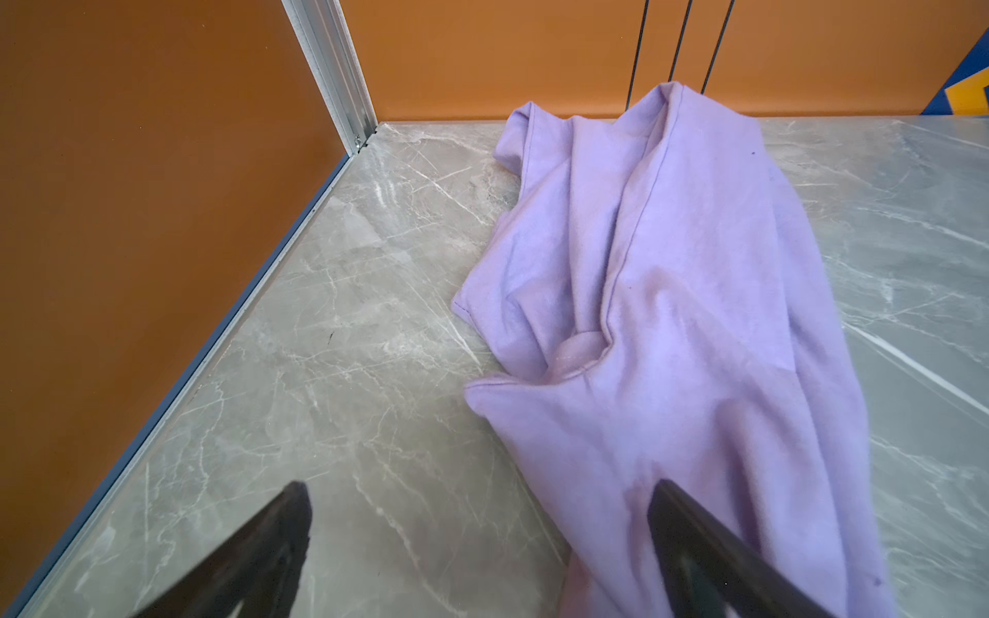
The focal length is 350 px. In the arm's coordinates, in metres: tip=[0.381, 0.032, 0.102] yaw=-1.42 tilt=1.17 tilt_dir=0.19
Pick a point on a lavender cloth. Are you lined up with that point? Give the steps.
Lavender cloth: at (644, 297)
Going straight down, the gripper lands at: (501, 549)
Gap right in the picture ≈ 0.081 m
Gap up in the picture ≈ 0.094 m
Picture right, in the arm's axes = (cos(yaw), sin(yaw)) = (cos(-1.42), sin(-1.42)) = (0.150, -0.989)
Picture up, in the arm's axes = (-sin(yaw), cos(yaw)) = (0.989, 0.150)
Move = gap right · picture right + gap up · picture up = 0.081 · (0.150, -0.989) + 0.094 · (0.989, 0.150) = (0.105, -0.066) m
Goal = tip + move = (0.381, 0.032) + (0.105, -0.066) = (0.486, -0.034) m
Distance to move = √(0.105² + (-0.066)²) = 0.124 m
Lined up (within 0.02 m)? 0.124 ≥ 0.02, so no
